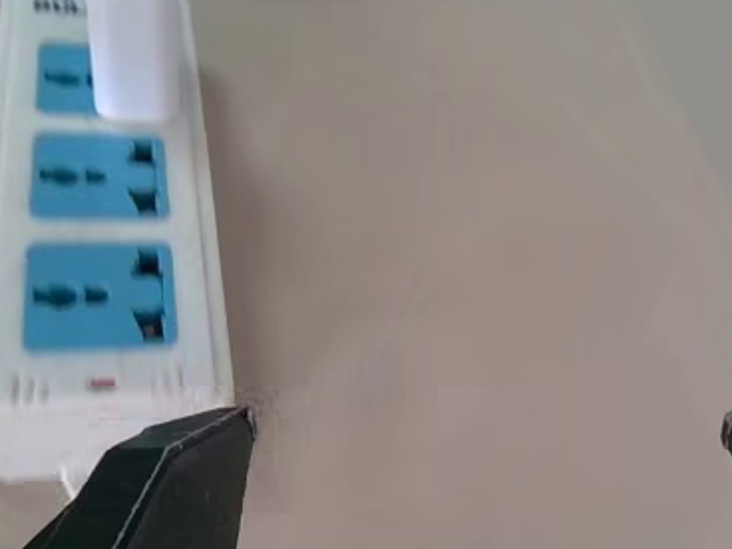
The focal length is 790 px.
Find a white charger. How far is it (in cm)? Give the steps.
Position in the image: (128, 8)
Edges: (86, 11), (179, 3)
Size in pixels = √((179 - 86)² + (11 - 3)²) = 93 px
Real size ≈ 2.4 cm
Depth = focal length × real size / size in pixels = 790 × 2.4 / 93 = 20.4 cm
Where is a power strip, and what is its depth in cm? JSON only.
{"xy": [100, 235], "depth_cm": 20.6}
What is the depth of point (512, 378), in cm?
25.3
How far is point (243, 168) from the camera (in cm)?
27.1
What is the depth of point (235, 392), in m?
0.220
